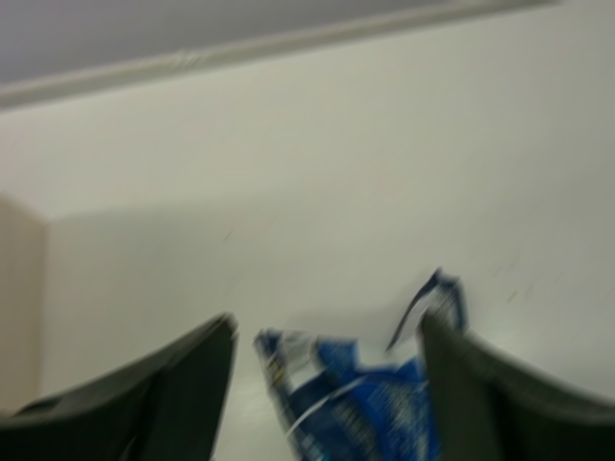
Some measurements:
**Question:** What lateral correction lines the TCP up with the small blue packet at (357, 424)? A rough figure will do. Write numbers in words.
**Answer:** right fifteen millimetres

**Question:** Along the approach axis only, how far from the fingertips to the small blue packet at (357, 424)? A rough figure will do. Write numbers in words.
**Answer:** seventeen millimetres

